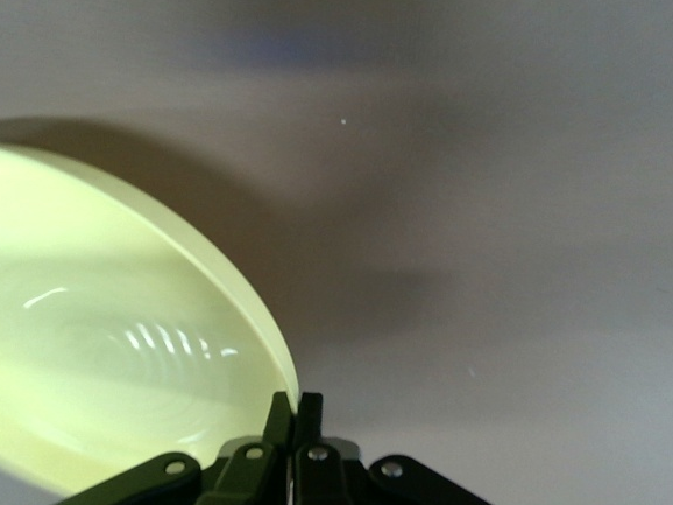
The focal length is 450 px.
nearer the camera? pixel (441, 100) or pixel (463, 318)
Pixel (441, 100).
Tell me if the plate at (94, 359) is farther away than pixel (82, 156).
Yep.
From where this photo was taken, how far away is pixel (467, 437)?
~9.5 inches.
